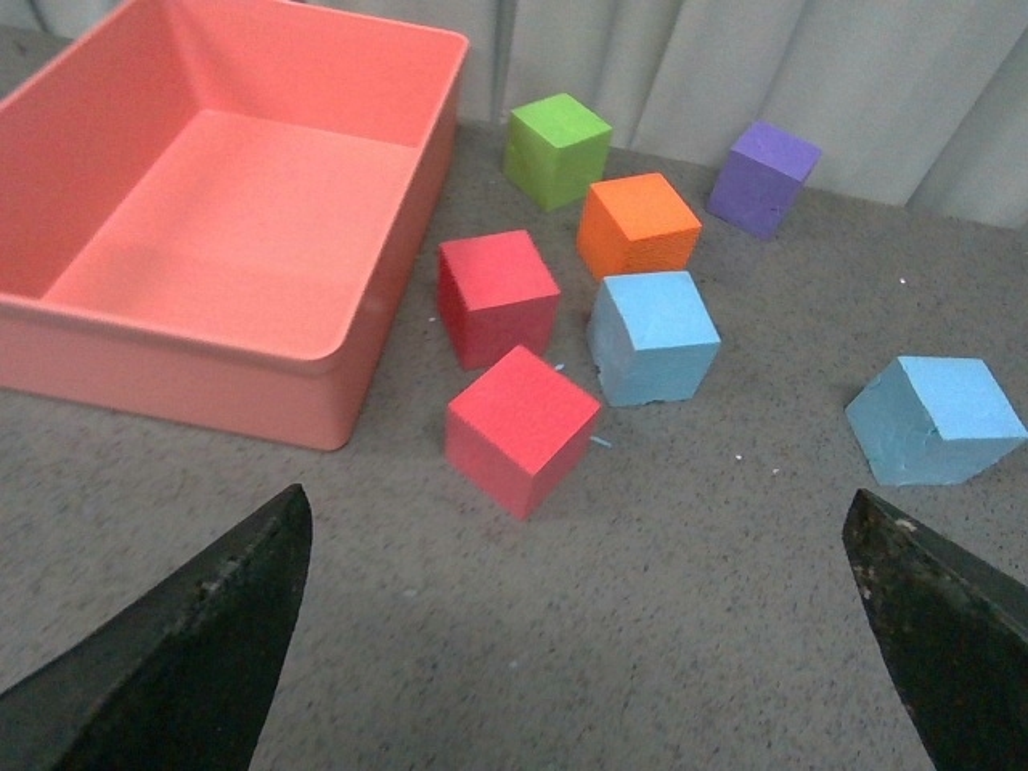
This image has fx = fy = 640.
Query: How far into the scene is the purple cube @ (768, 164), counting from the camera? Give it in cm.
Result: 50.2
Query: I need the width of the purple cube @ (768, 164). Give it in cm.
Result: 6.1
